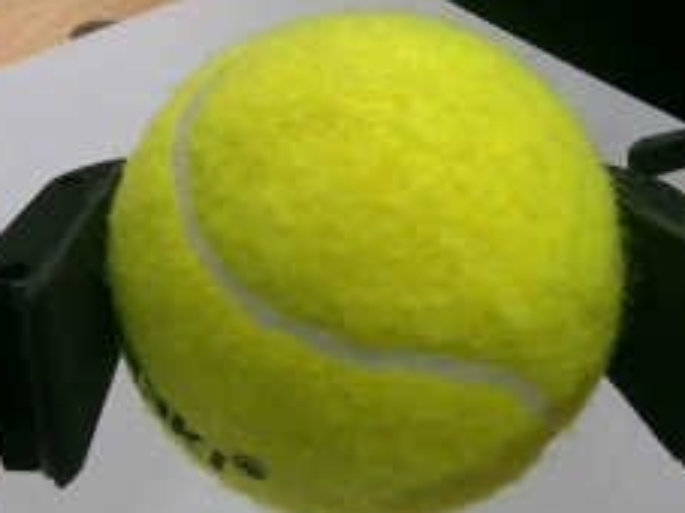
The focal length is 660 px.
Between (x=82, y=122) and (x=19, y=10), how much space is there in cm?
16.9

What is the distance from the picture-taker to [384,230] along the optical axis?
7.0 centimetres

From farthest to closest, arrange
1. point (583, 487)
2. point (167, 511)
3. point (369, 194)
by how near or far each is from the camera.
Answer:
point (583, 487) → point (167, 511) → point (369, 194)

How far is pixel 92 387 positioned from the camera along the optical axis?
0.088 m

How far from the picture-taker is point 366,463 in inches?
2.95

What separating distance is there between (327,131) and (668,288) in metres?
0.052

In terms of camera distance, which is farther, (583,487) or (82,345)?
(583,487)

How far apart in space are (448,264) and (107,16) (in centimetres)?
48.7

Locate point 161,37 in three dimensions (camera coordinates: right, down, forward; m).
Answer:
(-0.122, -0.147, 0.436)

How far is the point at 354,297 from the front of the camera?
0.230 ft

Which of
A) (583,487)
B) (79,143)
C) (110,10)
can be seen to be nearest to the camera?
(583,487)

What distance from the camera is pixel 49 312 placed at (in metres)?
0.075

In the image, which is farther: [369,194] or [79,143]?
[79,143]

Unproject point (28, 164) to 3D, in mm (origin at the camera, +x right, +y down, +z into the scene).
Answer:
(-164, -48, 334)

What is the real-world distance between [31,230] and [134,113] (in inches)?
12.42

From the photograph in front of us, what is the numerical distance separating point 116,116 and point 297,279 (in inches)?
13.33

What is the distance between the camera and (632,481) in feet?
0.953

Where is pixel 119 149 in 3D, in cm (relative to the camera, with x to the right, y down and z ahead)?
(-12.3, -5.9, 35.4)

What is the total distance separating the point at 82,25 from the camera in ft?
1.533

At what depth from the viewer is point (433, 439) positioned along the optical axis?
0.074 m

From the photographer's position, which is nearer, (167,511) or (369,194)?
(369,194)

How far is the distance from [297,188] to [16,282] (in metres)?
0.034

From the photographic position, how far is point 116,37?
1.396 feet
